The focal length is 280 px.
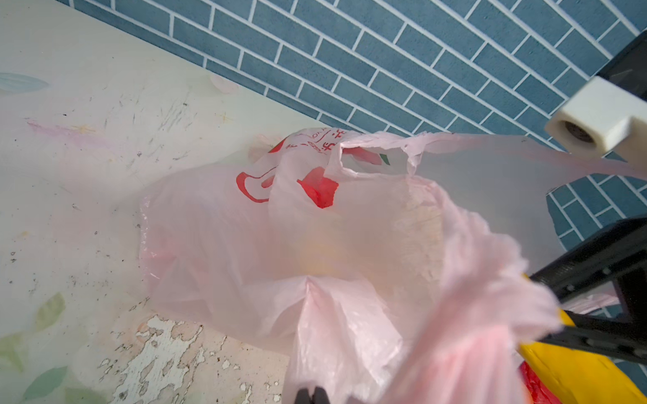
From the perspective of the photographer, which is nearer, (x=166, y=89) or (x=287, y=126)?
(x=166, y=89)

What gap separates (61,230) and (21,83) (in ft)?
0.711

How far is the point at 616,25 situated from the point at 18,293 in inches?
38.68

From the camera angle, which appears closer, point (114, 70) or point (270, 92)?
point (114, 70)

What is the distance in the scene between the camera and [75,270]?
24.5cm

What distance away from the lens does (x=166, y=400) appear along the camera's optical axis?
21.7 centimetres

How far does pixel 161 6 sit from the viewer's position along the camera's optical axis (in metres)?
0.517

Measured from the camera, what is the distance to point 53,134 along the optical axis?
32.1 cm

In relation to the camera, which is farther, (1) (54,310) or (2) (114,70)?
(2) (114,70)

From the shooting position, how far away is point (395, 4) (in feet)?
1.800

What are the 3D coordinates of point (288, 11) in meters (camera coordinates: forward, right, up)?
(0.542, -0.066, 0.318)

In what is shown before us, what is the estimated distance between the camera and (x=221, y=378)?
24.5 cm

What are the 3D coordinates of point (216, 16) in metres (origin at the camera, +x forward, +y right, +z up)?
(0.536, -0.196, 0.310)

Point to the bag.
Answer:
[230,241]

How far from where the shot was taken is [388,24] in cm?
56.7

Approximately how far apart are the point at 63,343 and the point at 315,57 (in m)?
0.571

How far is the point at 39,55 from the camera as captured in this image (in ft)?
1.269

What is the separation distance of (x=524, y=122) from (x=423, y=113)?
0.868 ft
